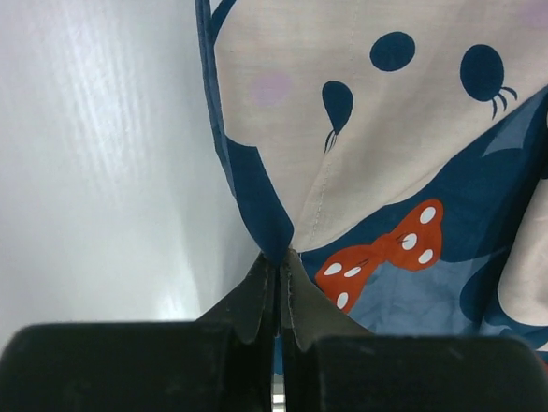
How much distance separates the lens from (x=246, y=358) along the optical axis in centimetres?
4.5

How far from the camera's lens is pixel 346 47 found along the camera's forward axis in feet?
0.476

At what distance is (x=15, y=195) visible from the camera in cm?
18.5

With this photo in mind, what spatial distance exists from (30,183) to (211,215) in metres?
0.091

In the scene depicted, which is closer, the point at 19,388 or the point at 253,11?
the point at 19,388

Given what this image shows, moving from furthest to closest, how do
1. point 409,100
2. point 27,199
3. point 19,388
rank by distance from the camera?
point 27,199
point 409,100
point 19,388

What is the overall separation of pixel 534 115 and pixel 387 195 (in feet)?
0.259

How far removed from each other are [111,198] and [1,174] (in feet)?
0.173

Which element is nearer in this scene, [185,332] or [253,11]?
[185,332]

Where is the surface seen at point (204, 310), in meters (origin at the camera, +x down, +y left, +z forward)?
(0.067, 0.045, 0.233)

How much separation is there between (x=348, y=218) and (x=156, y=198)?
3.79 inches

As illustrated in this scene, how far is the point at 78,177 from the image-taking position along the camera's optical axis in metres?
0.179

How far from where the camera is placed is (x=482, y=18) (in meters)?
0.145

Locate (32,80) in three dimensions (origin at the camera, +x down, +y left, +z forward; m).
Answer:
(-0.053, 0.102, 0.154)

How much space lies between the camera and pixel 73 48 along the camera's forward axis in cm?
14.8

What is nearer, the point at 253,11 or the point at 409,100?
the point at 253,11

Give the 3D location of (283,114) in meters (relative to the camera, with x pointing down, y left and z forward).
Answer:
(-0.037, -0.004, 0.150)

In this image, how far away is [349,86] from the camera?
0.152 meters

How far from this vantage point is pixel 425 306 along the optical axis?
0.221 m

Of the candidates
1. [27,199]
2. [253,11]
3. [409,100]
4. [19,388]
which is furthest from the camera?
[27,199]

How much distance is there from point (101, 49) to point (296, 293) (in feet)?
0.416

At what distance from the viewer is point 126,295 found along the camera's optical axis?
0.737ft

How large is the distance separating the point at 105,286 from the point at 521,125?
24.2 centimetres
